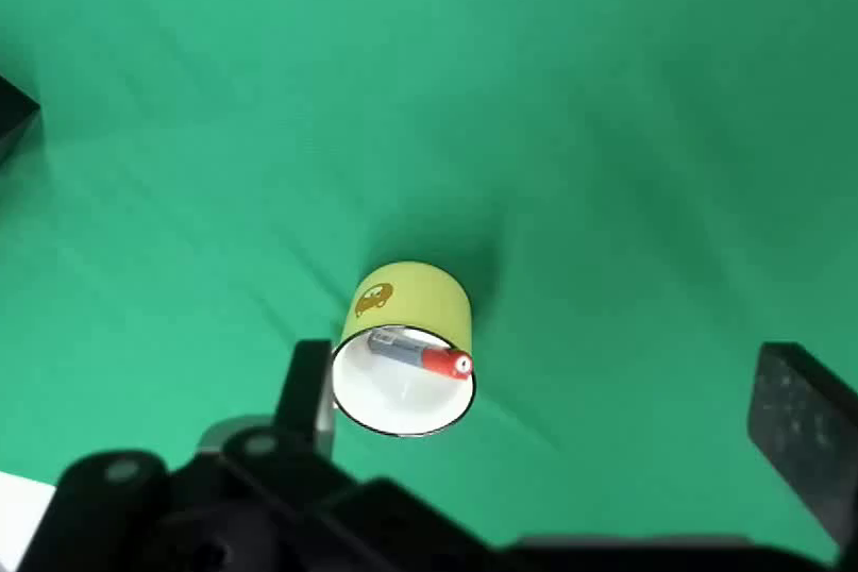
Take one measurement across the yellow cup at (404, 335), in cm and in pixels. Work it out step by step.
Real span ≈ 11.9 cm
Endpoints: (404, 262), (404, 436)
Span in pixels = 436 - 262 = 174 px
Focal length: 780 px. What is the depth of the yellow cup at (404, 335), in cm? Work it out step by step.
Depth = focal length × real span / span in pixels = 780 × 11.9 / 174 = 53.3 cm
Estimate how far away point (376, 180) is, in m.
0.516
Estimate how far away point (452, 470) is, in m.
0.670
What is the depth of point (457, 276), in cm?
55.3
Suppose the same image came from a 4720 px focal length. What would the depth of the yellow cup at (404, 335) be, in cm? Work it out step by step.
Depth = focal length × real span / span in pixels = 4720 × 11.9 / 174 = 322.8 cm
